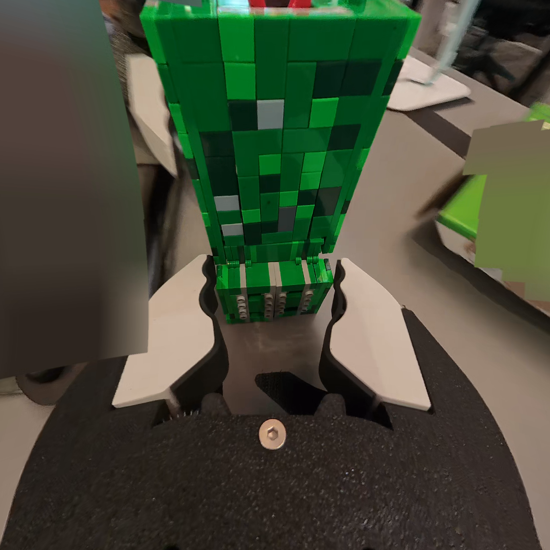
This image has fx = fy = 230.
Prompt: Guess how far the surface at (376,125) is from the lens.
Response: 0.074 meters.

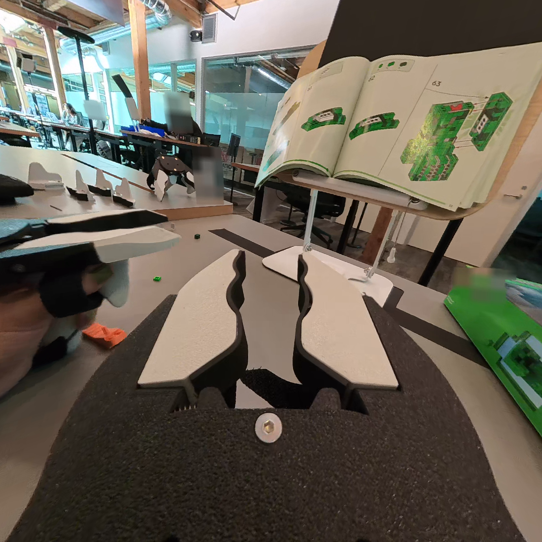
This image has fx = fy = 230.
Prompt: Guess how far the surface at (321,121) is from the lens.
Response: 0.336 meters.

